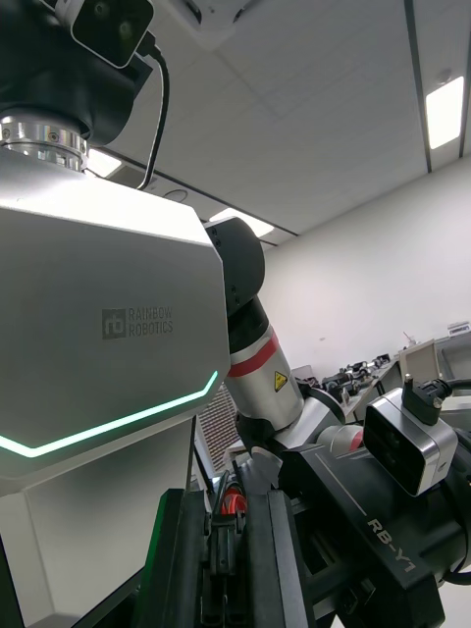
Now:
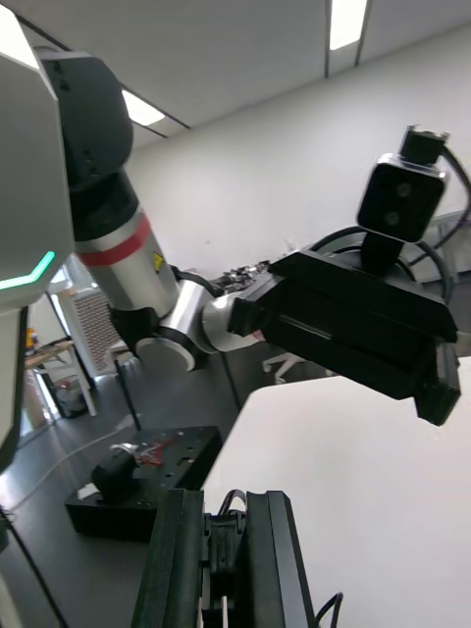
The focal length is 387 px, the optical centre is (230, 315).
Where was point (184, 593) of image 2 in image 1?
on the gripper
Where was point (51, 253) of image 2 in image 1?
[215, 373]
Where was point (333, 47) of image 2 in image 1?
[433, 146]
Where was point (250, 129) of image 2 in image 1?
[357, 229]
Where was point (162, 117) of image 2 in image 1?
[273, 229]
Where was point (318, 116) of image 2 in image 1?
[426, 208]
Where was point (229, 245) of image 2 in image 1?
[343, 341]
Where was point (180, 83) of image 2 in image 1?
[287, 200]
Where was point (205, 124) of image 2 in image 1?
[312, 230]
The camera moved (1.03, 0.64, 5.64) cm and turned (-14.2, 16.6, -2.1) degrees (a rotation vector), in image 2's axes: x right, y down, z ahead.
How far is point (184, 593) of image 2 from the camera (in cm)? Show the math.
Same point in image 1: it moves with the camera, so can't triangulate
Depth ≈ 7.8 cm
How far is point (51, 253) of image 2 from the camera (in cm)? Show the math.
Same point in image 1: (215, 373)
Lens distortion: small
Without the rotation = (215, 373) rotated by (14.2, -16.6, 2.1) degrees = (98, 274)
Shift in x = 98 − 51 = 47 px
Pixels from centre = 98 − 230 = -132 px
Depth = (focal length × move right − pixels from centre × move ahead) ÷ shift = (387 × 1.03 − (-132) × 5.64) ÷ 47 = (398.61 − (-744.48)) ÷ 47 = 1143.09 ÷ 47 = 24.3 cm
